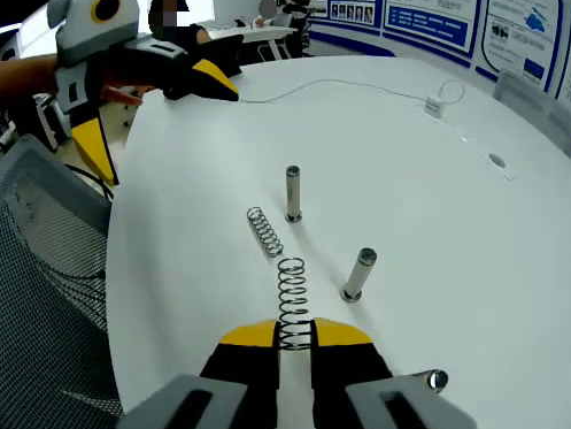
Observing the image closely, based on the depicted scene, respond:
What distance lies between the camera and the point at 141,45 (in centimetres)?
14.5

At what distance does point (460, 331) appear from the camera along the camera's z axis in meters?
0.145

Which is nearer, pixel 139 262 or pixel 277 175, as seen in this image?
pixel 139 262

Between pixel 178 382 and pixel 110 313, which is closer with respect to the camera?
pixel 178 382

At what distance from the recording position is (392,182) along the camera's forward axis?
0.267 meters

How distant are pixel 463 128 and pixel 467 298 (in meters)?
0.393

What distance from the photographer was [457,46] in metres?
1.349

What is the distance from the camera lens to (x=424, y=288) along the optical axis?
0.177 metres

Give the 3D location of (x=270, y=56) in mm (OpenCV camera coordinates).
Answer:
(-164, -1535, 2008)

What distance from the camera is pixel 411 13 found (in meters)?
1.565

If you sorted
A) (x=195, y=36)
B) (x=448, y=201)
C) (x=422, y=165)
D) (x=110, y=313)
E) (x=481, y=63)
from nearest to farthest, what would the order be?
(x=110, y=313) < (x=448, y=201) < (x=422, y=165) < (x=195, y=36) < (x=481, y=63)

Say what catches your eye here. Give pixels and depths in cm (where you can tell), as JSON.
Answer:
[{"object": "spring", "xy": [292, 295]}, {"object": "pin", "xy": [360, 273], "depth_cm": 14.6}]

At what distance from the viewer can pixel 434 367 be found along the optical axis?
0.131 meters

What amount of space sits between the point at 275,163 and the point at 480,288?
0.892ft

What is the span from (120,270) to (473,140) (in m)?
0.582

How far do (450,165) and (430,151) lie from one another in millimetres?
40

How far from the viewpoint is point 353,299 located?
0.176 m

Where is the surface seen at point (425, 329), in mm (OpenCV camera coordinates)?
(110, 93, 153)
